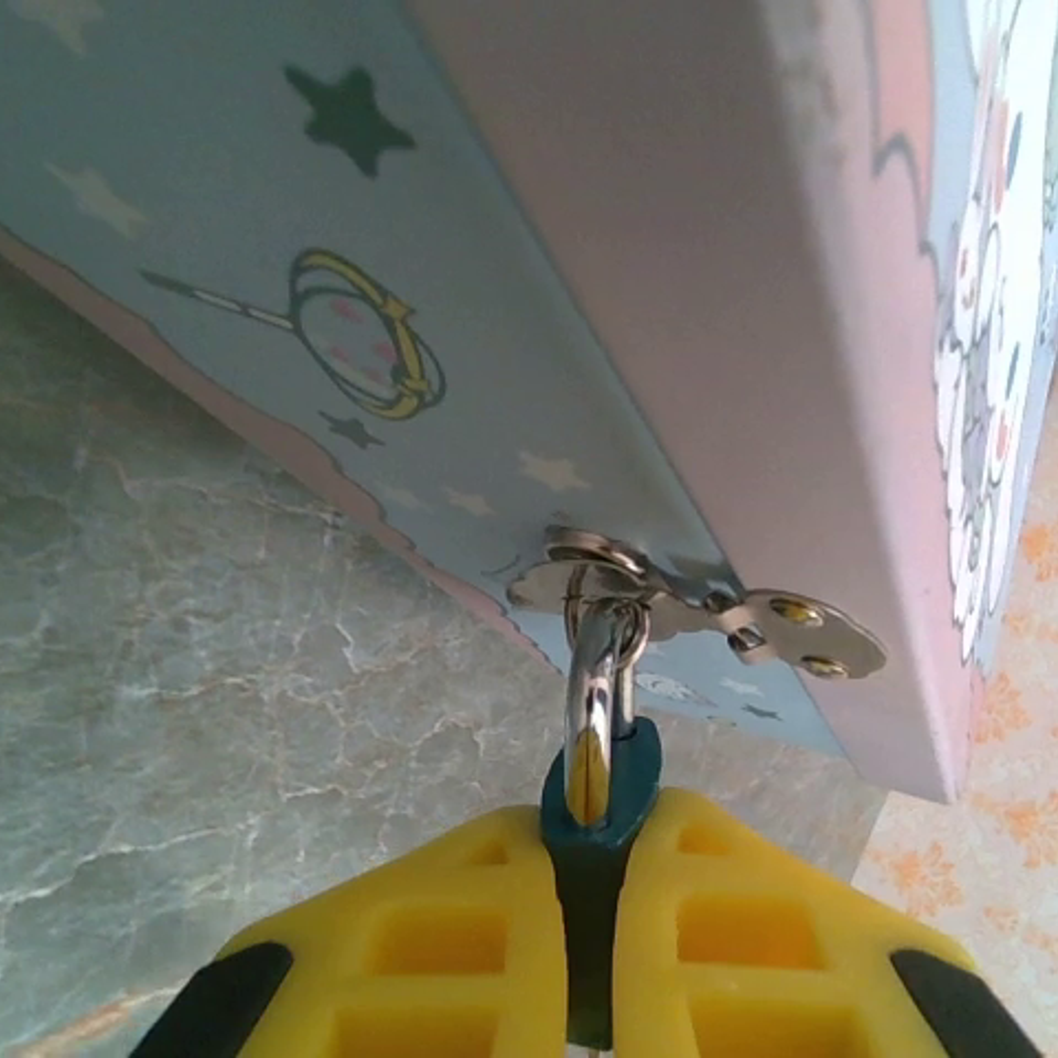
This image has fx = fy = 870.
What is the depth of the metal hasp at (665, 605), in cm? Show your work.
True span ≈ 3.8 cm
Edges: (532, 566), (879, 669)
Span in the image = √((879 − 532)² + (669 − 566)²) = 362 px
Distance = focal length × true span ÷ span in the image = 870 × 3.8 ÷ 362 = 9.1 cm
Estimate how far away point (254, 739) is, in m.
0.14
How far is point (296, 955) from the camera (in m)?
0.06
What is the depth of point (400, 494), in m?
0.09
